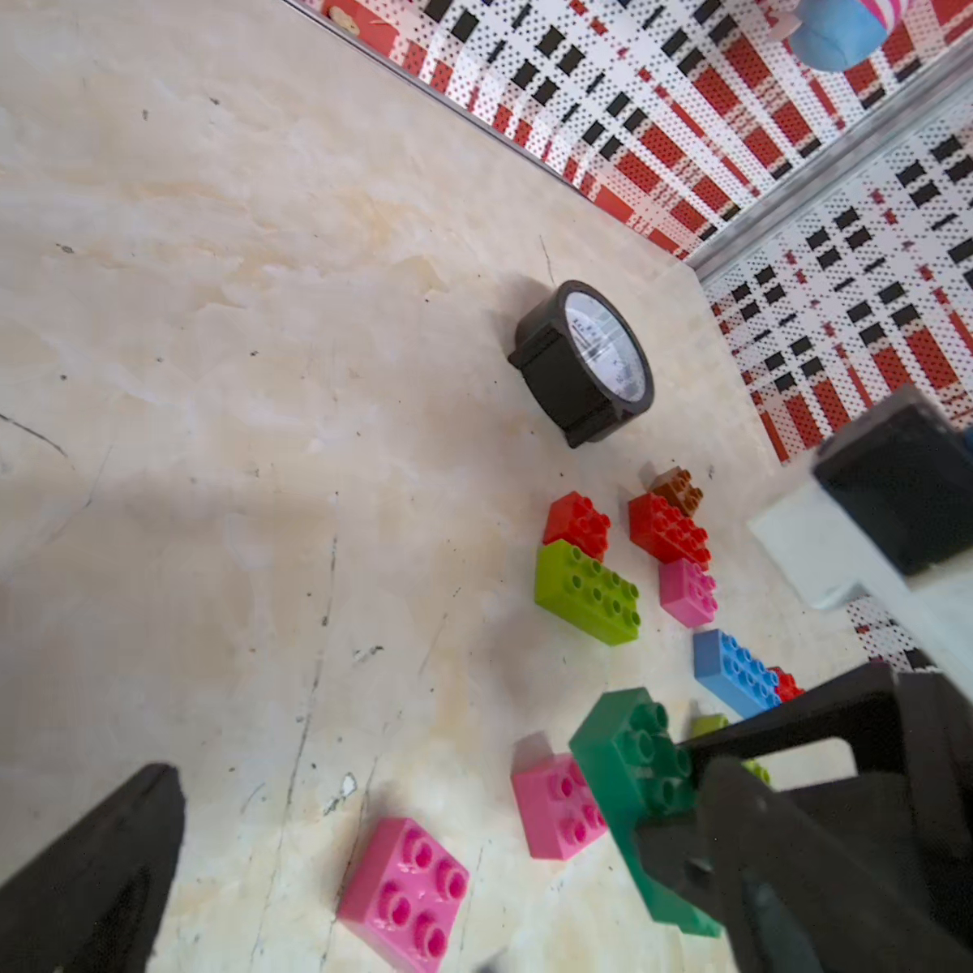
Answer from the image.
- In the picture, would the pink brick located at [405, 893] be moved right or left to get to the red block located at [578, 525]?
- right
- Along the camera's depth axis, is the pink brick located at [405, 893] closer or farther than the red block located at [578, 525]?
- closer
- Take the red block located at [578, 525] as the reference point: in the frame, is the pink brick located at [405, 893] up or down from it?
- down
